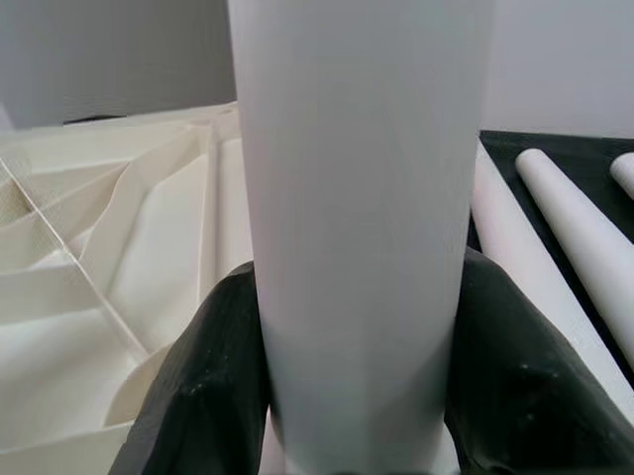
The point at (252,96): more than 30 millimetres from the lens or not? Answer: Yes
Camera-to-point at (485,315) range? Give it in mm. Answer: 61 millimetres
Depth estimate for the point at (258,97), please. Give it in mm. Answer: 57 millimetres
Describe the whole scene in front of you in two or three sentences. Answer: A smooth white cylindrical object fills the middle of the view, held between two black gripper fingers. To the left is a cream-coloured moulded tray with raised ridges and compartments, and to the right several white rods lie on a dark surface. The background is plain and grey.
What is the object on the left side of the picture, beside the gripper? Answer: It is a cream-coloured moulded tray with ridges and compartments.
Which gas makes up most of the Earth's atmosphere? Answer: Nitrogen makes up most of the Earth's atmosphere.
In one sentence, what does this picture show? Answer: A black gripper holds a white cylinder upright, with a cream moulded tray on one side and white rods on a dark surface on the other.
How far back from the lens is the point at (363,149)? Give it in mm. Answer: 54 millimetres
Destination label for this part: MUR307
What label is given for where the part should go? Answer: The part should go to MUR307.
